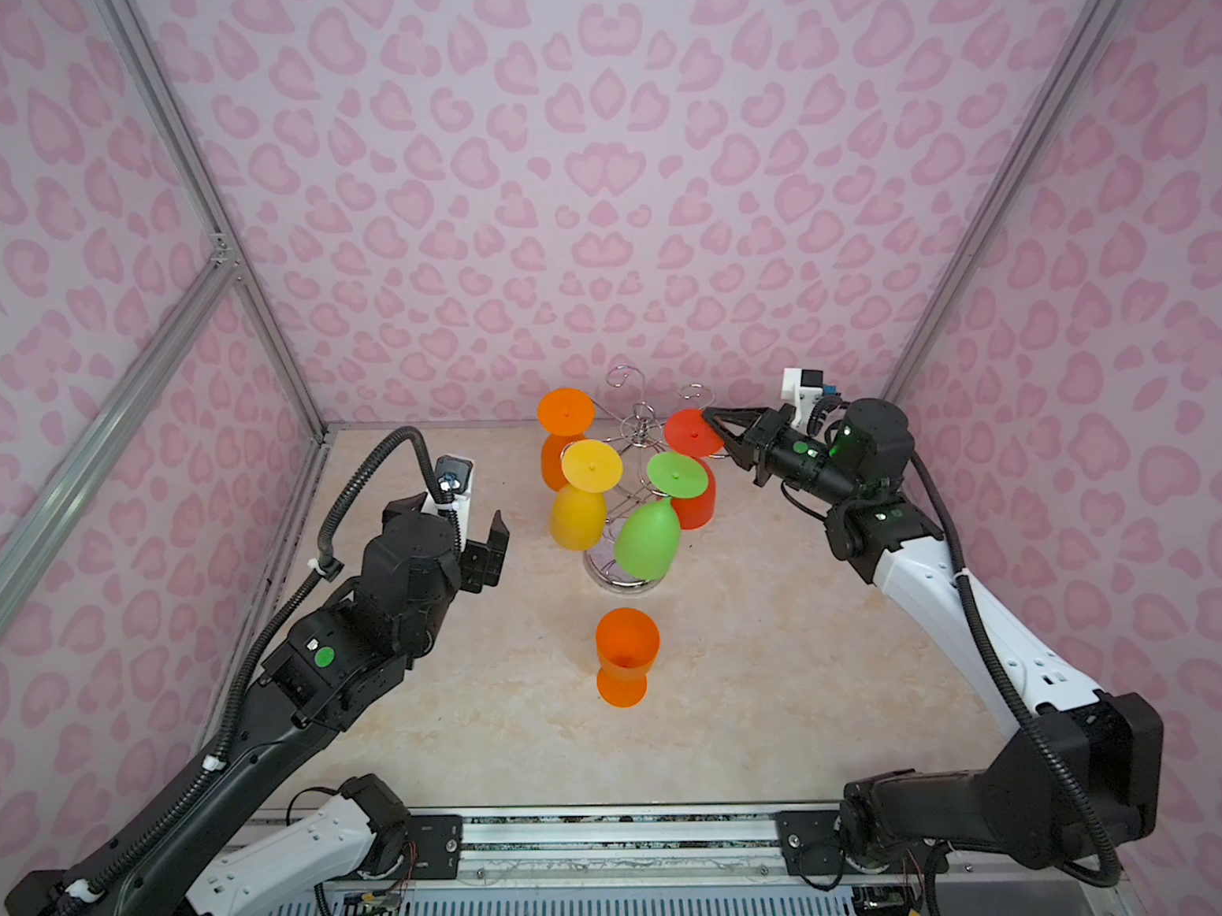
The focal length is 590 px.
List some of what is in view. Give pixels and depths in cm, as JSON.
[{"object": "orange plastic wine glass", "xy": [628, 646], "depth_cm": 75.7}]
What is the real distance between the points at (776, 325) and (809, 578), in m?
0.46
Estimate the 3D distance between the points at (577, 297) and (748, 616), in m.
0.61
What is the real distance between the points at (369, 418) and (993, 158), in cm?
117.2
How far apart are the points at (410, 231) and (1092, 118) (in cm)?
95.4
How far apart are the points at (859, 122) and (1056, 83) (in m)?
0.24
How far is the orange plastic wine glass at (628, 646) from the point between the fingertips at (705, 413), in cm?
31.2
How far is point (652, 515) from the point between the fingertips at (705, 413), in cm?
14.4
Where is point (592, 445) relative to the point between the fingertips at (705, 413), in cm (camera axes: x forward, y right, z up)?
-0.6, -14.1, -4.1
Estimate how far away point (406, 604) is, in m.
0.48
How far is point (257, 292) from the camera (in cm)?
99.6
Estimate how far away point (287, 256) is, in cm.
97.8
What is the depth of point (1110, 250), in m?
0.74
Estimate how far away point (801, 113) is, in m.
0.83
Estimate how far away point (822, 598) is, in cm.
97.8
